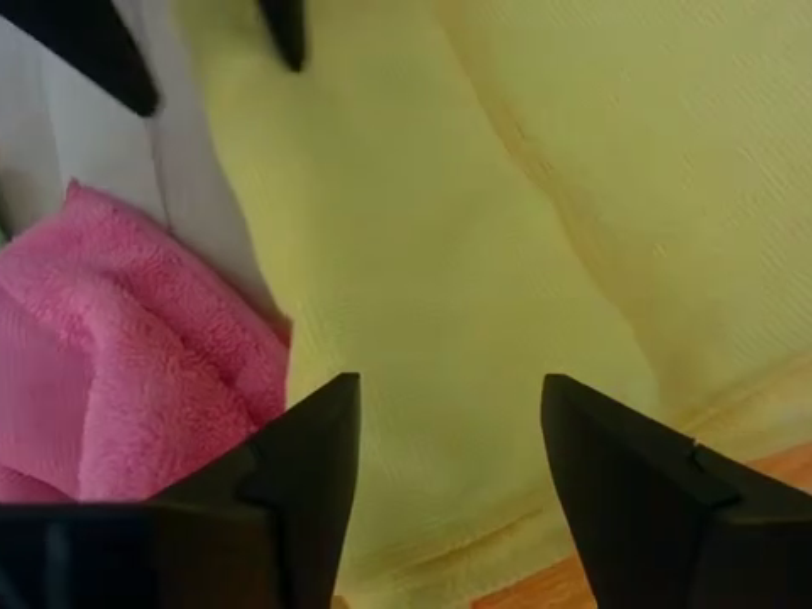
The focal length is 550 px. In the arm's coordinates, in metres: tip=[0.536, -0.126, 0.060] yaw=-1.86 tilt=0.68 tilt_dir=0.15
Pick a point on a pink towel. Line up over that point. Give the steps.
Pink towel: pixel (131, 398)
Going straight down, the gripper lands at: (495, 415)
Offset right in the picture ≈ -0.094 m
Offset up in the picture ≈ 0.004 m
Picture right, in the arm's axes = (cos(yaw), sin(yaw)) = (cos(-1.86), sin(-1.86)) = (-0.285, -0.958)
Picture up, in the arm's axes = (-sin(yaw), cos(yaw)) = (0.958, -0.285)
Move = offset right × picture right + offset up × picture up = -0.094 × (-0.285, -0.958) + 0.004 × (0.958, -0.285) = (0.031, 0.089) m
Target = tip + move = (0.536, -0.126) + (0.031, 0.089) = (0.567, -0.037) m
Distance to move = √(0.031² + 0.089²) = 0.094 m
Already lined up (within 0.02 m)? 0.094 ≥ 0.02, so no
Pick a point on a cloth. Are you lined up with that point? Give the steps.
Cloth: pixel (608, 192)
Going straight down, the gripper lands at: (495, 415)
Offset right in the picture ≈ 0.033 m
Offset up in the picture ≈ 0.067 m
Picture right, in the arm's axes = (cos(yaw), sin(yaw)) = (cos(-1.86), sin(-1.86)) = (-0.285, -0.958)
Picture up, in the arm's axes = (-sin(yaw), cos(yaw)) = (0.958, -0.285)
Move = offset right × picture right + offset up × picture up = 0.033 × (-0.285, -0.958) + 0.067 × (0.958, -0.285) = (0.055, -0.051) m
Target = tip + move = (0.536, -0.126) + (0.055, -0.051) = (0.591, -0.177) m
Distance to move = √(0.055² + (-0.051)²) = 0.075 m
Lined up (within 0.02 m)? 0.075 ≥ 0.02, so no
